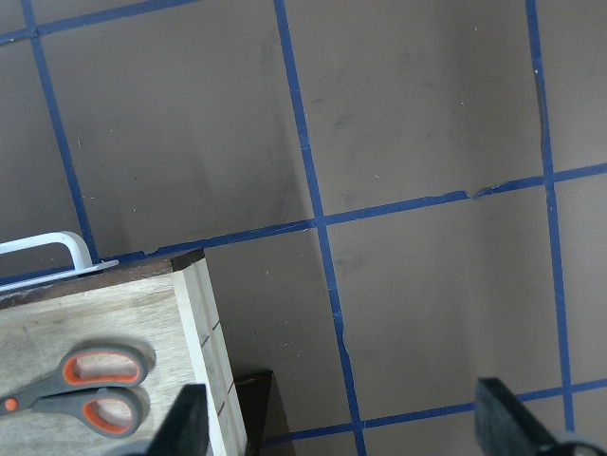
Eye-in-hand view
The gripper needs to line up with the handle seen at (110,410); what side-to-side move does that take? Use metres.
left by 0.177 metres
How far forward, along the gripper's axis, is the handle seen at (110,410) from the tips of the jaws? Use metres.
roughly 0.194 metres
